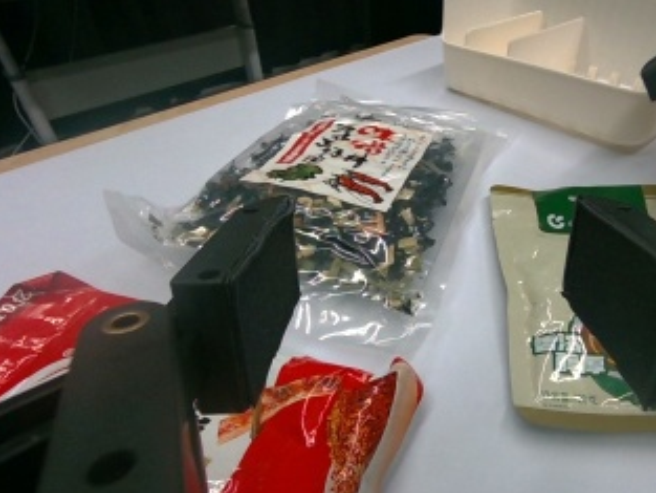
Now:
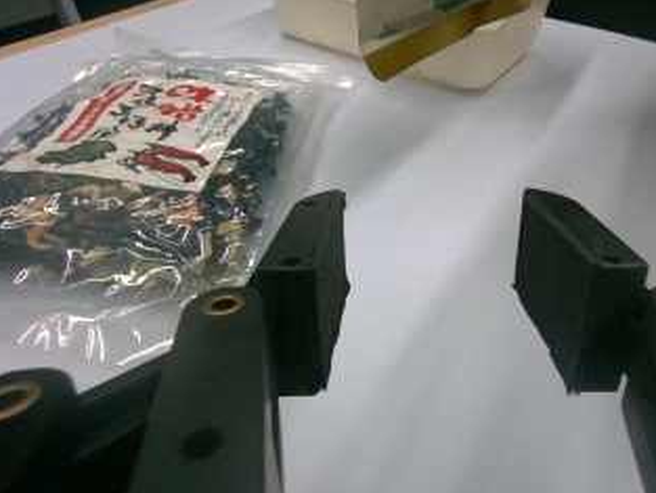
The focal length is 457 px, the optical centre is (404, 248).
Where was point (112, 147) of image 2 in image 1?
[319, 170]
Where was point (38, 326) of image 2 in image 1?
hidden
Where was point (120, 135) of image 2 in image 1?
[325, 161]
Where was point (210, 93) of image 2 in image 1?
[391, 134]
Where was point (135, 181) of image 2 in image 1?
[337, 198]
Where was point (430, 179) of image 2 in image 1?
hidden
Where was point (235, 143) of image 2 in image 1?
[413, 176]
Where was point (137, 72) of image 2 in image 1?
[334, 113]
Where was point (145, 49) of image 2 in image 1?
[338, 96]
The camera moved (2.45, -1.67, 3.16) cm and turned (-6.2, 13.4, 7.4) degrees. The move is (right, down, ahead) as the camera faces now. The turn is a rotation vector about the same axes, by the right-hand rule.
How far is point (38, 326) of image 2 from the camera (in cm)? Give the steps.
In image 1: hidden, so can't triangulate
Depth by eye ≈ 18.0 cm
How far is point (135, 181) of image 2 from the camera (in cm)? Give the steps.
In image 1: (337, 198)
Lens distortion: small
Corrected for the turn = (337, 198) rotated by (6.2, -13.4, -7.4) degrees = (210, 159)
Shift in x = 210 − 135 = 75 px
Pixels from centre = 210 − 404 = -194 px
Depth = (focal length × move right − pixels from centre × move ahead) ÷ shift = (457 × 2.45 − (-194) × 3.16) ÷ 75 = (1119.65 − (-613.04)) ÷ 75 = 1732.69 ÷ 75 = 23.1 cm
